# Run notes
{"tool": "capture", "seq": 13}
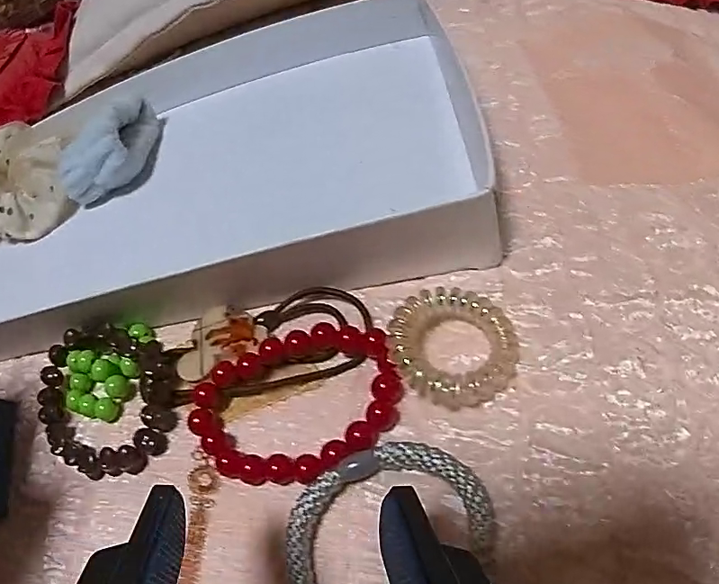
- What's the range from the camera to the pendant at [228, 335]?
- About 199 millimeters
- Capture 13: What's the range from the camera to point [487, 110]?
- About 256 millimeters
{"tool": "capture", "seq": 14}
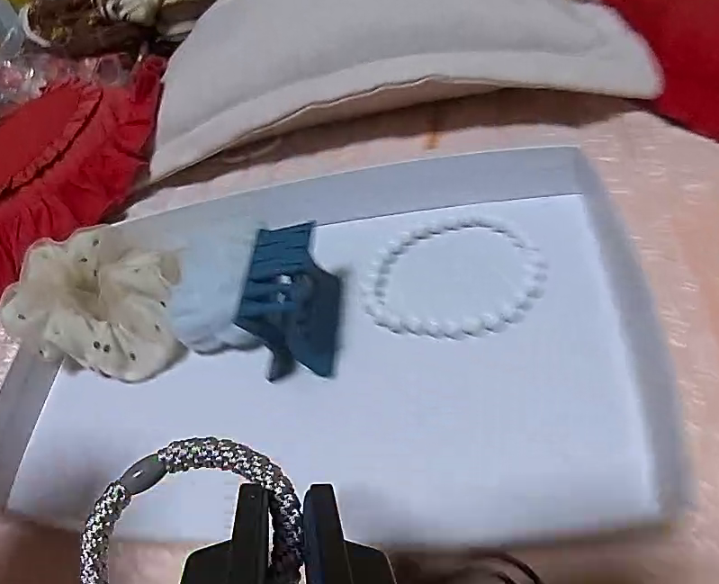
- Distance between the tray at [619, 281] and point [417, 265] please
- About 107 millimeters
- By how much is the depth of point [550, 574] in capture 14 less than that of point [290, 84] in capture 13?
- 153 millimeters
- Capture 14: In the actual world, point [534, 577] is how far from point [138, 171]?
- About 382 millimeters
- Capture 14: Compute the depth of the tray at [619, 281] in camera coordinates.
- About 246 millimeters
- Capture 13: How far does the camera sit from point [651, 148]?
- About 210 millimeters
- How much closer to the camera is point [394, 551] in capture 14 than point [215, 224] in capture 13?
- 59 millimeters
